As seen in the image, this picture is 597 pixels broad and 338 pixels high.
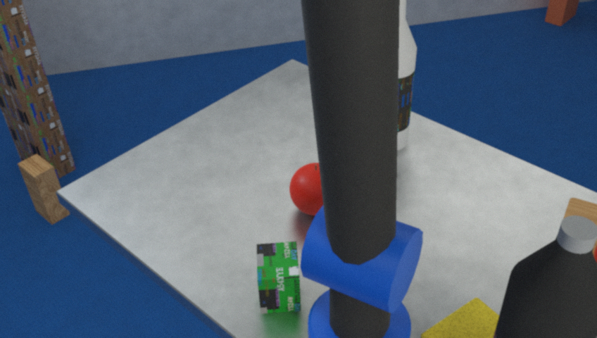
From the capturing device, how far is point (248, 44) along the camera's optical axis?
3.302m

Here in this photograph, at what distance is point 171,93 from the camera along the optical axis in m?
2.995

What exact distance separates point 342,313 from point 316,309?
0.077 m

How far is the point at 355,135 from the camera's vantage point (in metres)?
0.549

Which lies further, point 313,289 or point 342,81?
point 313,289

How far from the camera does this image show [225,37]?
3252mm

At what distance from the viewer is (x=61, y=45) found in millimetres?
3083

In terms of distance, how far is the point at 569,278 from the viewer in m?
0.549

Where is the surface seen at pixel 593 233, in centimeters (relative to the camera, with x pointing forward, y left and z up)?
(53.6, -24.7, -5.4)

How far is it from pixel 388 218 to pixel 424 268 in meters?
0.305

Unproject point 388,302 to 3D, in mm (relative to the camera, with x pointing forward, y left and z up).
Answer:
(681, -95, -142)

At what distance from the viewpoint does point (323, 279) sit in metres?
0.718

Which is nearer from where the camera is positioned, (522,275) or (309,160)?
(522,275)

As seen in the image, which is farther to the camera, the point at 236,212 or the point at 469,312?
the point at 236,212

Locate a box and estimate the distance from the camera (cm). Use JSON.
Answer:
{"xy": [278, 277], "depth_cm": 82.6}

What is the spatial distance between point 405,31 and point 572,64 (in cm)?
238.8

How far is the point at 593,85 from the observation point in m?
2.936

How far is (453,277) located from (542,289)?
0.349 meters
